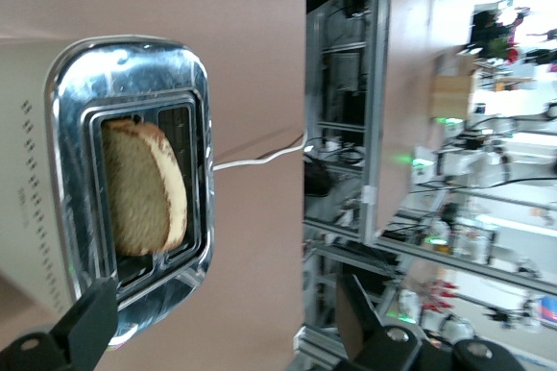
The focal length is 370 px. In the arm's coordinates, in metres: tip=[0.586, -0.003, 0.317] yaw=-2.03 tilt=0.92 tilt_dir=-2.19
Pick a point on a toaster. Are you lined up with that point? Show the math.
Toaster: pixel (10, 175)
Going straight down, the gripper lands at: (63, 207)
Offset right in the picture ≈ -0.005 m
Offset up in the picture ≈ 0.010 m
Picture right, in the arm's axes = (cos(yaw), sin(yaw)) = (cos(-2.03), sin(-2.03)) = (-0.443, -0.896)
Picture up, in the arm's axes = (-sin(yaw), cos(yaw)) = (0.896, -0.443)
Move = offset right × picture right + offset up × picture up = -0.005 × (-0.443, -0.896) + 0.010 × (0.896, -0.443) = (0.011, 0.000) m
New position = tip + move = (0.586, -0.003) + (0.011, 0.000) = (0.597, -0.003) m
Distance to move = √(0.011² + 0.000²) = 0.011 m
Lined up (within 0.02 m)? 0.011 < 0.02, so yes
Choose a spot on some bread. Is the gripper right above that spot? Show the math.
Bread: pixel (139, 188)
Going straight down, the gripper lands at: (63, 207)
Offset right in the picture ≈ 0.048 m
Offset up in the picture ≈ 0.002 m
Picture right, in the arm's axes = (cos(yaw), sin(yaw)) = (cos(-2.03), sin(-2.03)) = (-0.443, -0.896)
Picture up, in the arm's axes = (-sin(yaw), cos(yaw)) = (0.896, -0.443)
Move = offset right × picture right + offset up × picture up = 0.048 × (-0.443, -0.896) + 0.002 × (0.896, -0.443) = (-0.019, -0.044) m
New position = tip + move = (0.586, -0.003) + (-0.019, -0.044) = (0.567, -0.047) m
Distance to move = √((-0.019)² + (-0.044)²) = 0.048 m
Lined up (within 0.02 m)? 0.048 ≥ 0.02, so no
